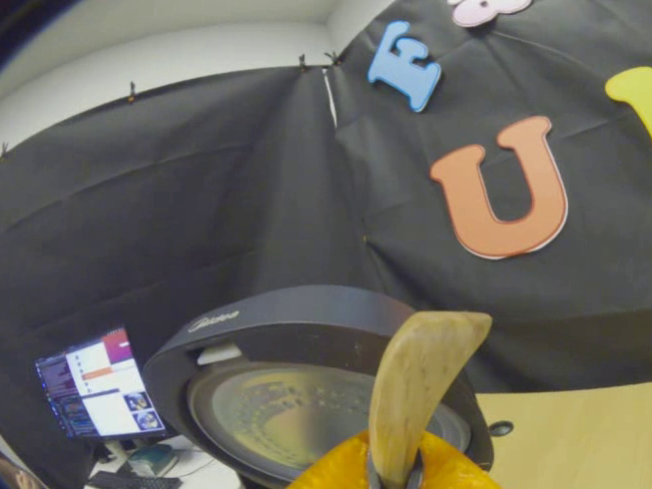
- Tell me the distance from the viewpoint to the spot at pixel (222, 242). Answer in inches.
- About 40.3 inches.
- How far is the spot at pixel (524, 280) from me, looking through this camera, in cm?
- Around 61.4 centimeters.
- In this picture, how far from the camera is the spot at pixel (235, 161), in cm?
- About 109.6 centimeters.
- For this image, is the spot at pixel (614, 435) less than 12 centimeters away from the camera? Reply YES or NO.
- NO
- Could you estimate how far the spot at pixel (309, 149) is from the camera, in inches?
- The depth is 44.9 inches.
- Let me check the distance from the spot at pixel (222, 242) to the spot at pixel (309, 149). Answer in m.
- roughly 0.469 meters
